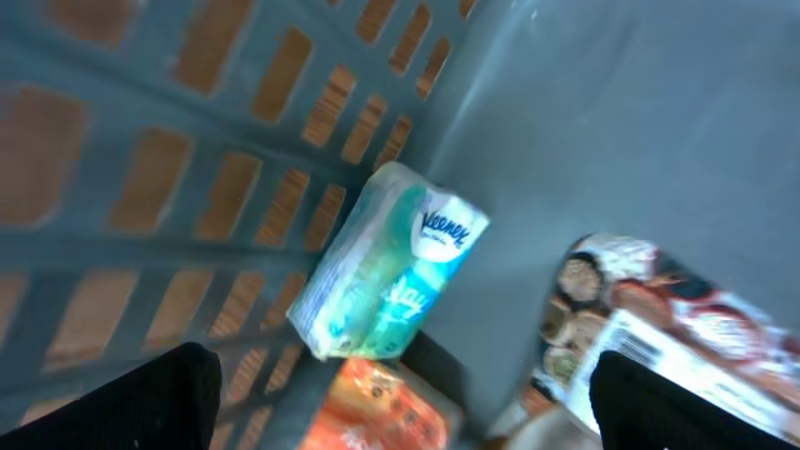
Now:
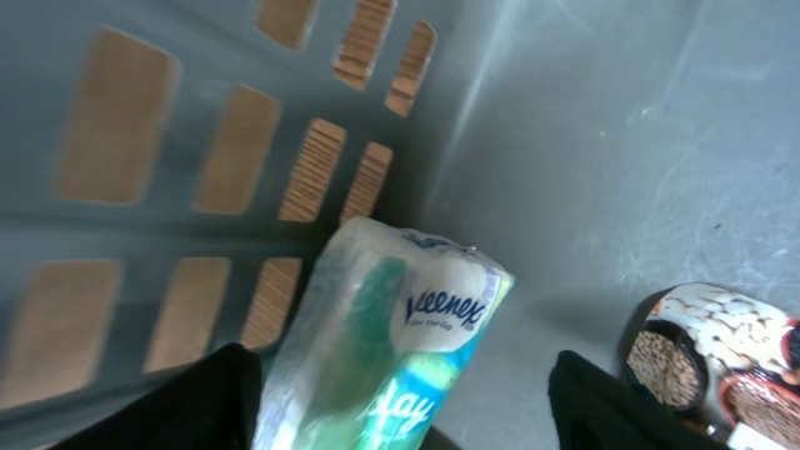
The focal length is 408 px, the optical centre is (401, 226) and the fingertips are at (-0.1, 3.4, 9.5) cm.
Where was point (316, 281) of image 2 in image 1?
[362, 200]
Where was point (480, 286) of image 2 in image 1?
[468, 218]
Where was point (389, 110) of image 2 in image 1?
[415, 94]
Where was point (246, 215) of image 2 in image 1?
[325, 148]
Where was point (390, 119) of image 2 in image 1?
[415, 101]
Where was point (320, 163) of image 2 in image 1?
[368, 126]
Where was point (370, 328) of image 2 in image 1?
[400, 229]
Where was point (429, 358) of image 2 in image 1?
[429, 264]
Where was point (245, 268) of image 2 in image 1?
[317, 185]
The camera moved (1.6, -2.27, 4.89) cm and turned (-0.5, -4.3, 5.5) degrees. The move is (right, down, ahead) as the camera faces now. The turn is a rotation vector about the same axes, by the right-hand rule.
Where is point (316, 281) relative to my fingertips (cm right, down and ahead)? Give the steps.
Match in image 1: (362, 200)
Lens distortion: small
Corrected for the turn = (362, 200) rotated by (0.5, 4.3, -5.5) degrees = (390, 199)
Parallax in y = 199 - 281 = -82 px
Pixels from centre = 199 - 226 = -27 px
Depth = (focal length * move down - pixels from centre * move ahead) / parallax = (408 * (-2.27) - (-27) * 4.89) / (-82) = (-926.16 - (-132.03)) / (-82) = -794.13 / (-82) = 9.7 cm
Right of the camera = (x - centre x) * depth / focal length = (316 - 401) * 9.7 / 408 = -2.0 cm
Down from the camera = (y - centre y) * depth / focal length = (281 - 226) * 9.7 / 408 = 1.3 cm
From the fingertips = (right, down, depth) - fingertips = (-2.0, 1.3, 9.7) - (-0.1, 3.4, 9.5) = (-1.9, -2.1, 0.2) cm
Would the fingertips close on that exact spot? maybe
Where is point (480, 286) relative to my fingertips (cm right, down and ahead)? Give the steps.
Match in image 1: (468, 218)
Lens distortion: small
Corrected for the turn = (468, 218) rotated by (0.5, 4.3, -5.5) degrees = (499, 206)
Parallax in y = 206 - 286 = -80 px
Pixels from centre = 206 - 226 = -20 px
Depth = (focal length * move down - pixels from centre * move ahead) / parallax = (408 * (-2.27) - (-20) * 4.89) / (-80) = (-926.16 - (-97.8)) / (-80) = -828.36 / (-80) = 10.4 cm
Right of the camera = (x - centre x) * depth / focal length = (480 - 401) * 10.4 / 408 = 2.0 cm
Down from the camera = (y - centre y) * depth / focal length = (286 - 226) * 10.4 / 408 = 1.5 cm
From the fingertips = (right, down, depth) - fingertips = (2.0, 1.5, 10.4) - (-0.1, 3.4, 9.5) = (2.1, -1.9, 0.9) cm
Would the fingertips close on that exact spot? no
